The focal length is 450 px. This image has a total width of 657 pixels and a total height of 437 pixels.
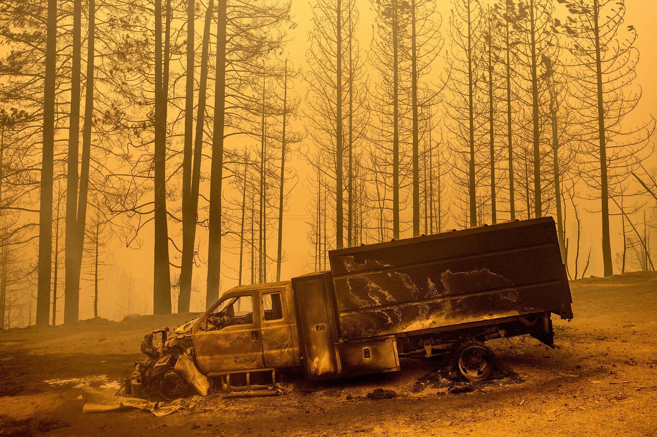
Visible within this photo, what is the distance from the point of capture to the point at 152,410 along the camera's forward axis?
279 inches

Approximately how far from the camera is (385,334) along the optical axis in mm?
7383

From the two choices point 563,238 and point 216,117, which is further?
point 563,238

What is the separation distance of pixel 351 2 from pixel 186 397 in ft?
61.8

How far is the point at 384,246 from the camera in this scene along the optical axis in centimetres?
739

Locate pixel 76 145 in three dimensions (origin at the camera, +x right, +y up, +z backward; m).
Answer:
(-11.05, 3.21, -19.64)

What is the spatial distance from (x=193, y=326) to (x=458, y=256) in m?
4.70

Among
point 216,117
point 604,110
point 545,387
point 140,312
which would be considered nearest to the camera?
point 545,387

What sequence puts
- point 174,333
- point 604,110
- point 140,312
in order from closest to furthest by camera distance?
1. point 174,333
2. point 604,110
3. point 140,312

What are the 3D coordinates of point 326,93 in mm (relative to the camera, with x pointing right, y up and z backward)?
(-100, 5897, -21062)

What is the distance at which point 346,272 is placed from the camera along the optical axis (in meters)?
7.50

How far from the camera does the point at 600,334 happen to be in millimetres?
10062

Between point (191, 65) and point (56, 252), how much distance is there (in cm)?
1902

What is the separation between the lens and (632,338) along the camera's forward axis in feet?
31.0

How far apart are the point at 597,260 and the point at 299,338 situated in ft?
250

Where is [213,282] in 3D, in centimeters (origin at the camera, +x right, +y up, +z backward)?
(-457, -253, -1773)

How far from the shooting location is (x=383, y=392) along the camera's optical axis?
737 cm

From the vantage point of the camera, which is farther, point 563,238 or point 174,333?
point 563,238

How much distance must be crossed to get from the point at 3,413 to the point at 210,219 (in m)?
10.8

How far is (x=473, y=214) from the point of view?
22219 millimetres

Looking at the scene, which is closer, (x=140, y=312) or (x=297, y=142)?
(x=297, y=142)

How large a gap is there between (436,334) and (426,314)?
21.4 inches

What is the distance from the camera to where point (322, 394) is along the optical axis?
7594 millimetres
